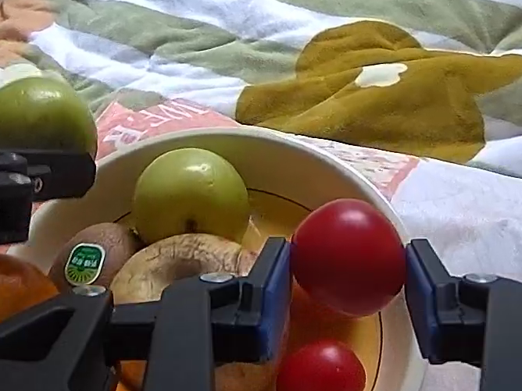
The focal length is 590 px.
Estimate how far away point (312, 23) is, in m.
0.706
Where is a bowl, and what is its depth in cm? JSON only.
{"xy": [290, 179], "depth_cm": 28.3}
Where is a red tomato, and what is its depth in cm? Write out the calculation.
Position in the image: (346, 253)
Endpoints: (307, 216), (390, 299)
Size in the image = sqrt((390 - 307)**2 + (299 - 216)**2) = 117 px
Physical size ~ 3.0 cm
Distance from the camera = focal length * physical size / size in the image = 590 * 3.0 / 117 = 15.1 cm
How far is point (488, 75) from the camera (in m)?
0.590
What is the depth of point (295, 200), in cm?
28.4
